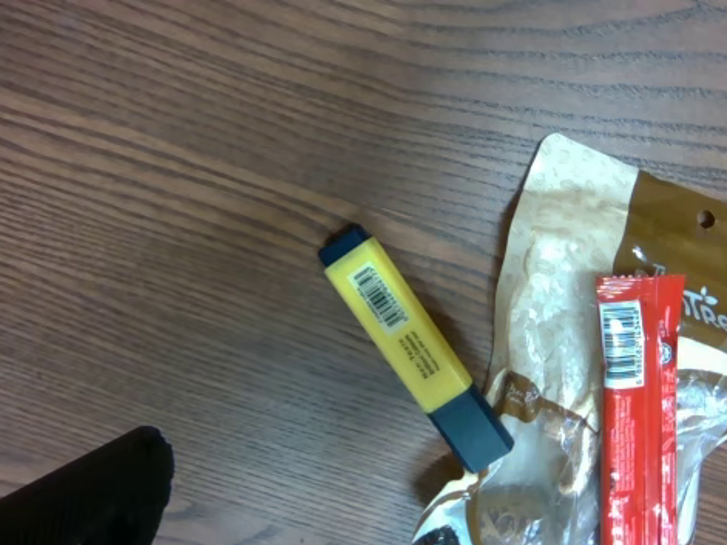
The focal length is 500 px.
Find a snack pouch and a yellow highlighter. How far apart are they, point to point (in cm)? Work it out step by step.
Snack pouch: at (607, 221), depth ≈ 20.3 cm
Yellow highlighter: at (363, 275), depth ≈ 20.4 cm
Offset in the image plane ≈ 10.1 cm
Depth offset = 20.4 − 20.3 = 0.1 cm
Total distance = √(offset in the image plane² + depth offset²) = √(10.1² + 0.1²) = 10.1 cm
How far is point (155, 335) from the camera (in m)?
0.224
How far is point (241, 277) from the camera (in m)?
0.219
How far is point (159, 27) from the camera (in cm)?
19.8
